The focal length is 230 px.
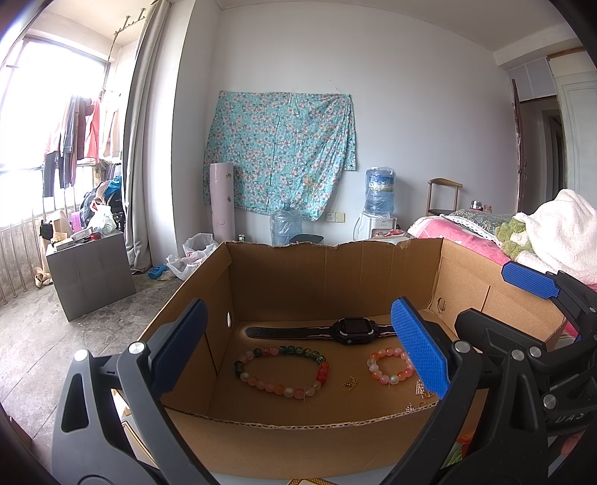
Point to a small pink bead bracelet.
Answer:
(390, 367)

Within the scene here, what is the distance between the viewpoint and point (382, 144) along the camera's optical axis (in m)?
2.22

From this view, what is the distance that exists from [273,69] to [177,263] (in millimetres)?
2283

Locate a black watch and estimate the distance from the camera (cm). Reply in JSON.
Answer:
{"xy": [353, 329], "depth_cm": 29.9}

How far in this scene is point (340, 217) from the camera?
248.6 centimetres

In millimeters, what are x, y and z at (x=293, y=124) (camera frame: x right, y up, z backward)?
(-62, 1229, -2217)

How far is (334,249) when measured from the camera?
1.068 feet

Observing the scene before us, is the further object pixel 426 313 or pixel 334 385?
pixel 426 313

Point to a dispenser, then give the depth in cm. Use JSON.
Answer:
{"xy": [379, 208], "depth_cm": 216.4}

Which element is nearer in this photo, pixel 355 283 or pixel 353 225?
pixel 355 283

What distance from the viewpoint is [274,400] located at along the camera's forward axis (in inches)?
7.92

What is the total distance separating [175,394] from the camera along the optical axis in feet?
0.40

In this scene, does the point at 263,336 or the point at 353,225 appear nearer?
the point at 263,336

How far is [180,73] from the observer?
4.721 feet

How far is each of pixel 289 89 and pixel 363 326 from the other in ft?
8.32

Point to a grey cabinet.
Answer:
(91, 276)

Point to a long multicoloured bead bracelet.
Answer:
[282,371]

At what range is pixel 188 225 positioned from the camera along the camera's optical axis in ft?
6.78

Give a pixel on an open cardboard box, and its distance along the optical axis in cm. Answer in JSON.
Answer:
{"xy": [328, 276], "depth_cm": 33.4}

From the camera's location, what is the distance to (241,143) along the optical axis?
2.28 metres

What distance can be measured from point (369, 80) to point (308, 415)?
279.6 centimetres

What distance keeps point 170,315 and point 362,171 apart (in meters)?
2.45

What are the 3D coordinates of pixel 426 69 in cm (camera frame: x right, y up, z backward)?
(153.7, 206.4, -187.0)
